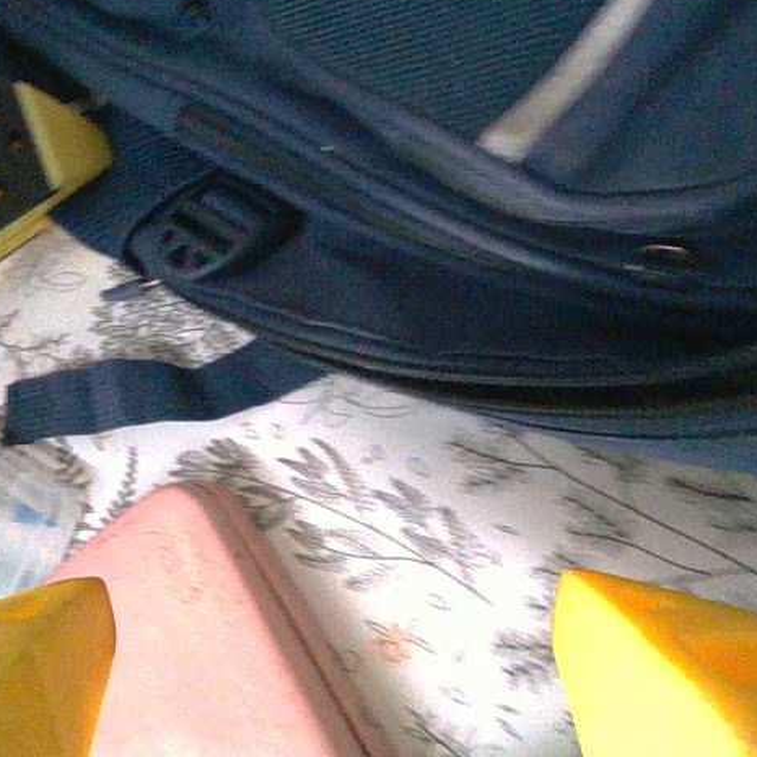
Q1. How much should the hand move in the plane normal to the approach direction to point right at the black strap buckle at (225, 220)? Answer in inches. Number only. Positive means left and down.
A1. (1.2, -1.2)

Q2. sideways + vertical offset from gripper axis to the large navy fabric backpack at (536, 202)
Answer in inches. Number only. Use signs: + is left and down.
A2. (-1.7, -1.9)

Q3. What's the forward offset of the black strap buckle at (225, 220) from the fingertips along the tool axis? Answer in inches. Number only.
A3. 4.9

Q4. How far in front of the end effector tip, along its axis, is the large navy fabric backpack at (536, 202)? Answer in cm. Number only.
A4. 6.2

